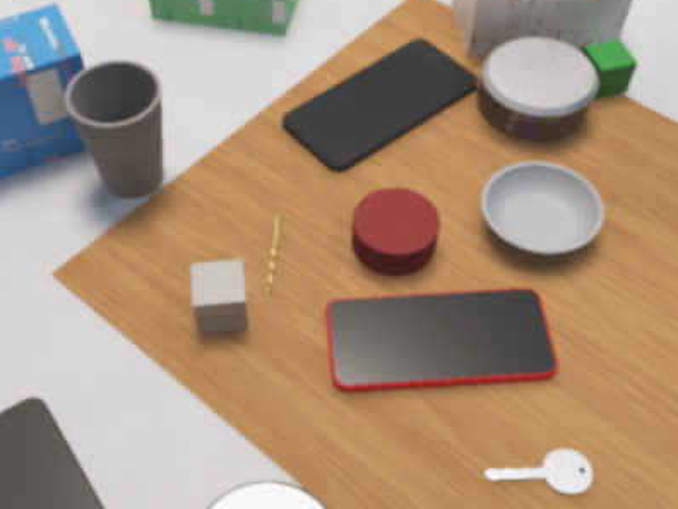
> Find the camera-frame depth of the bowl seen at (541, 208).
64.0 cm
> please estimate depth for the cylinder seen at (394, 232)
59.6 cm
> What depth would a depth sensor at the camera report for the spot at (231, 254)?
61.3 cm
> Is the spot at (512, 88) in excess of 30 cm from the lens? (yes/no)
yes
